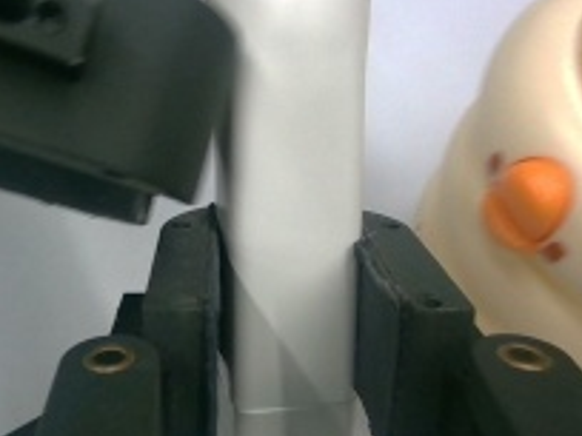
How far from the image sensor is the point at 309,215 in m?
0.086

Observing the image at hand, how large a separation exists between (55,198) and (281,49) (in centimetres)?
5.0

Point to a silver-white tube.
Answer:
(292, 169)

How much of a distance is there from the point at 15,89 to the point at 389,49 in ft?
0.699

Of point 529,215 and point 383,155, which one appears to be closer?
point 529,215

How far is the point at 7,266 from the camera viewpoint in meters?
0.208

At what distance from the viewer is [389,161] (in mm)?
238

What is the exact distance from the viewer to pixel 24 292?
20.4cm

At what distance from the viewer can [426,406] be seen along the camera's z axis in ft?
0.253

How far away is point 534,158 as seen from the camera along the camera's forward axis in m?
0.130

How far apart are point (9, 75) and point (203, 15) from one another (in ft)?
0.090

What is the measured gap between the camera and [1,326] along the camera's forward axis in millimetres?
198

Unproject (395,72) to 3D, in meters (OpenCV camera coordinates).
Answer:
(0.042, -0.059, 0.259)

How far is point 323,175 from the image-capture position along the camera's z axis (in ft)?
0.281

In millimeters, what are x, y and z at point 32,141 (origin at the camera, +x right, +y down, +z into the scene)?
(-33, -10, 75)

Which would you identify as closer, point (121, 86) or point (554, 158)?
point (121, 86)

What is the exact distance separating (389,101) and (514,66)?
0.367 ft

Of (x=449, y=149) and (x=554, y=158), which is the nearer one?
(x=554, y=158)
